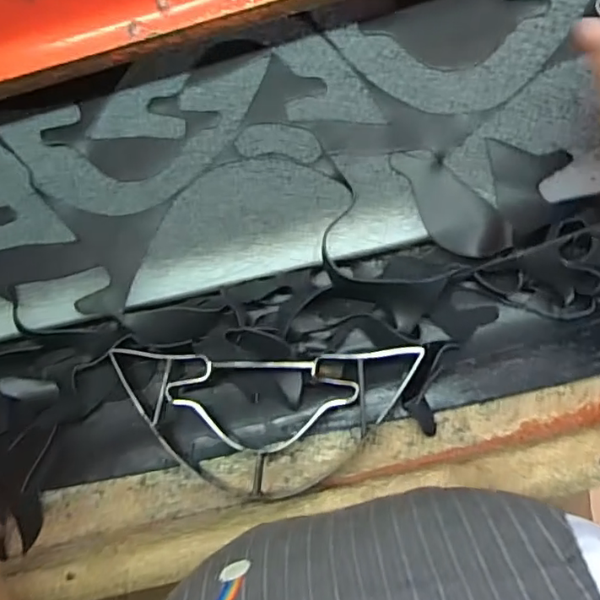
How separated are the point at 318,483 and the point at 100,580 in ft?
0.626

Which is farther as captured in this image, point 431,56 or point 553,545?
point 431,56

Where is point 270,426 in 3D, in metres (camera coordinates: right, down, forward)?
(-0.026, 0.110, 0.488)

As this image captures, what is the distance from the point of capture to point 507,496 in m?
0.298

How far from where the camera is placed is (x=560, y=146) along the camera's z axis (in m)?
0.469

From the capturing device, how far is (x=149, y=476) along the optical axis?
0.494 m

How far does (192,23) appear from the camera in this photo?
0.435 metres

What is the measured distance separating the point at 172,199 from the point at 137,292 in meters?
0.087

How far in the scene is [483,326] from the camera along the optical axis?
495 mm

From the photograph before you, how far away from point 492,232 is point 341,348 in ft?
0.533

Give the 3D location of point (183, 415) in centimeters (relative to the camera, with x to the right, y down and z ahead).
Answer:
(-10.4, 10.3, 50.3)

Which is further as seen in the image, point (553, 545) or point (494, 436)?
point (494, 436)

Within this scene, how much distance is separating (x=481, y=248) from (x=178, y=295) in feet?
0.851

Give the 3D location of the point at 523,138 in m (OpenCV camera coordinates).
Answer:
(0.188, -0.136, 0.474)

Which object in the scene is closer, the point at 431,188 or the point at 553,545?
the point at 553,545

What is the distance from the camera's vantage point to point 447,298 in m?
0.504

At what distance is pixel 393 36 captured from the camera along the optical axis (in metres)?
0.488

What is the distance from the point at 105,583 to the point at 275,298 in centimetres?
27.1

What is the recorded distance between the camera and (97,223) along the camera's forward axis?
1.638 feet

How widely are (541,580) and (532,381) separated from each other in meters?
0.247

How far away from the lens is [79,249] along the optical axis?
498 mm
